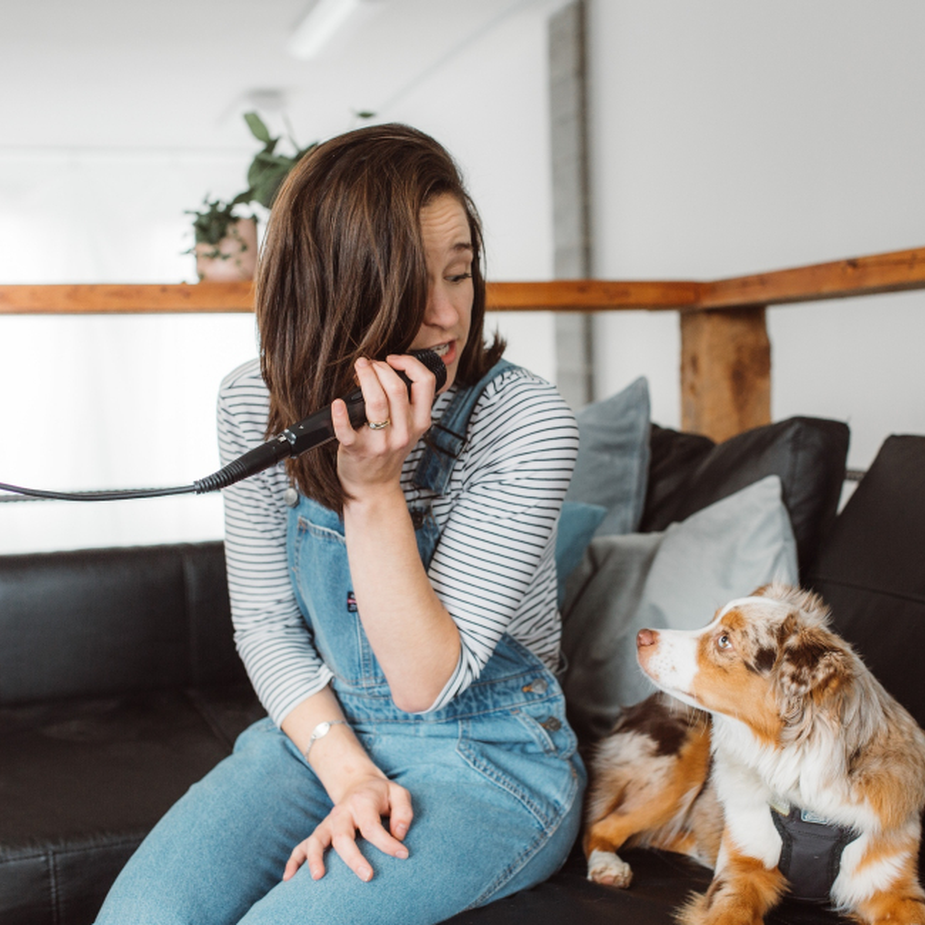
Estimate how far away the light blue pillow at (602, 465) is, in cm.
192.2
